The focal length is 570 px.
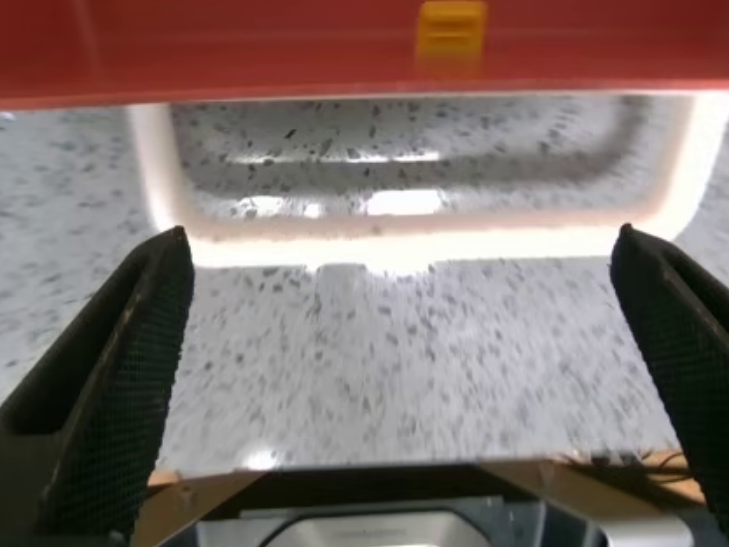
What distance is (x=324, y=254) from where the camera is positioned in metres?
0.155

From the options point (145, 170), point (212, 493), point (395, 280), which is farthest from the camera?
point (212, 493)

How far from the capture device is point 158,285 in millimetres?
99

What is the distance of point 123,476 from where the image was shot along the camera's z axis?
0.272 ft

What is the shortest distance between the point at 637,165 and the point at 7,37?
179 millimetres

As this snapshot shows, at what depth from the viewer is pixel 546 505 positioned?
1.110 feet

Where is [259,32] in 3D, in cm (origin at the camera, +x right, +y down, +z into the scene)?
(-2.9, -6.7, 15.6)

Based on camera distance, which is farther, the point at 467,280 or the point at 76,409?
the point at 467,280

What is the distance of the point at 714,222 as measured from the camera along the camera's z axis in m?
0.200

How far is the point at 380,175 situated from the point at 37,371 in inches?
4.83

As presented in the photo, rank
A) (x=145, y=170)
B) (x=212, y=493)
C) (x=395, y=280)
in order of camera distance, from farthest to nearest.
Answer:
(x=212, y=493) → (x=395, y=280) → (x=145, y=170)

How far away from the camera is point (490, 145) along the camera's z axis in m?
0.179

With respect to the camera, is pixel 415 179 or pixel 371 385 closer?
pixel 415 179

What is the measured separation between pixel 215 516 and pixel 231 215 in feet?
0.704

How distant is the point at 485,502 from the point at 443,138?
9.62 inches

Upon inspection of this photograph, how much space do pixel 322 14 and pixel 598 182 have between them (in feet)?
0.342

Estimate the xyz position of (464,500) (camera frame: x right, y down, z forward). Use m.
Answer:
(0.059, 0.135, 0.335)

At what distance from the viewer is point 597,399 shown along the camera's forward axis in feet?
0.772

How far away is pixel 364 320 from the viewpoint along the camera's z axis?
0.206m

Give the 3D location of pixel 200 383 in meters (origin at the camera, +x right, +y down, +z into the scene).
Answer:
(-0.062, 0.042, 0.213)

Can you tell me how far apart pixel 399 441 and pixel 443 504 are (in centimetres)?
12.1

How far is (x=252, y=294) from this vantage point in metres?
0.197

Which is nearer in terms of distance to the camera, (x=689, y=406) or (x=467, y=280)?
(x=689, y=406)
